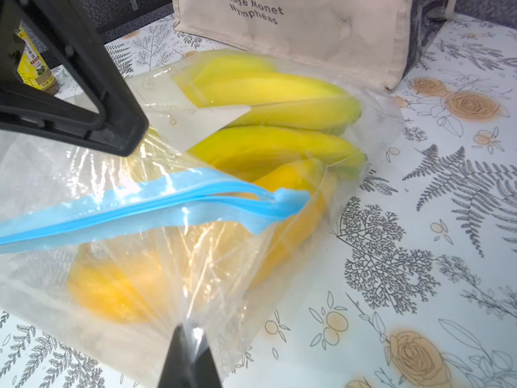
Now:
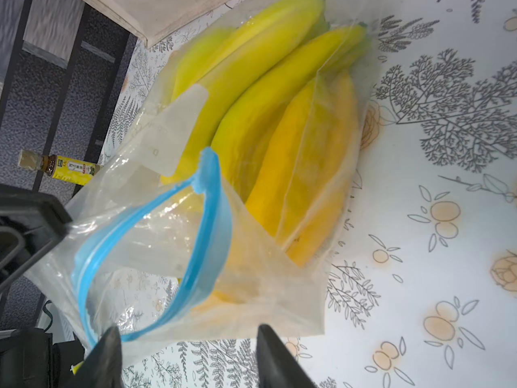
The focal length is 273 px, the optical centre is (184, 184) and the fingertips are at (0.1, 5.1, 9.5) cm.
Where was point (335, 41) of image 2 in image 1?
[347, 151]
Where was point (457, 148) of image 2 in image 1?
[367, 282]
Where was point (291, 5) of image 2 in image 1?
[338, 96]
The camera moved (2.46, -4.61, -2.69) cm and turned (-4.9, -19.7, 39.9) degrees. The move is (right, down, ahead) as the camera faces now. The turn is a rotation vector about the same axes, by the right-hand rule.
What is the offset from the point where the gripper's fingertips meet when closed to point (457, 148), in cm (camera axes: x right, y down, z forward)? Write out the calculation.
In image 1: (367, 282)
Lens distortion: small
Corrected for the turn = (367, 282) rotated by (4.9, 19.7, -39.9) degrees = (570, 56)
Disparity in x = 570 − 457 = 113 px
Pixels from centre = 570 − 184 = 386 px
Depth = (focal length × move right − pixels from centre × move ahead) ÷ disparity = (273 × 2.46 − 386 × (-2.69)) ÷ 113 = (671.58 − (-1038.34)) ÷ 113 = 1709.92 ÷ 113 = 15.1 cm
Right of the camera = (x − centre x) × depth ÷ focal length = (457 − 184) × 15.1 ÷ 273 = 15.1 cm
Down from the camera = (y − centre y) × depth ÷ focal length = (148 − 184) × 15.1 ÷ 273 = -2.0 cm
Offset = (right, down, depth) − fingertips = (15.1, -2.0, 15.1) − (0.1, 5.1, 9.5) = (15.0, -7.1, 5.6) cm
Between the fingers? no
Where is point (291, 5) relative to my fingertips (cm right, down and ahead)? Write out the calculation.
In image 1: (338, 96)
Lens distortion: small
Corrected for the turn = (338, 96) rotated by (4.9, 19.7, -39.9) degrees = (355, -97)
Disparity in y = -97 − 5 = -102 px
Pixels from centre = -97 − 184 = -281 px
Depth = (focal length × move down − pixels from centre × move ahead) ÷ disparity = (273 × (-4.61) − (-281) × (-2.69)) ÷ (-102) = (-1258.53 − 755.89) ÷ (-102) = -2014.42 ÷ (-102) = 19.7 cm
Right of the camera ≈ 7.8 cm
Down from the camera ≈ -12.1 cm
Offset = (right, down, depth) − fingertips = (7.8, -12.1, 19.7) − (0.1, 5.1, 9.5) = (7.7, -17.2, 10.2) cm
Between the fingers? no
